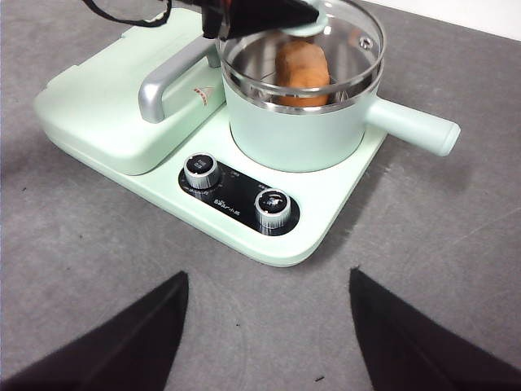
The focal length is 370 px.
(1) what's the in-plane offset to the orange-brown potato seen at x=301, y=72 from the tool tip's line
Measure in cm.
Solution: Right by 3.2 cm, up by 5.4 cm
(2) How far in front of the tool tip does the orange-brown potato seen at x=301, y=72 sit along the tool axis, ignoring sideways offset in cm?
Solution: 26.3 cm
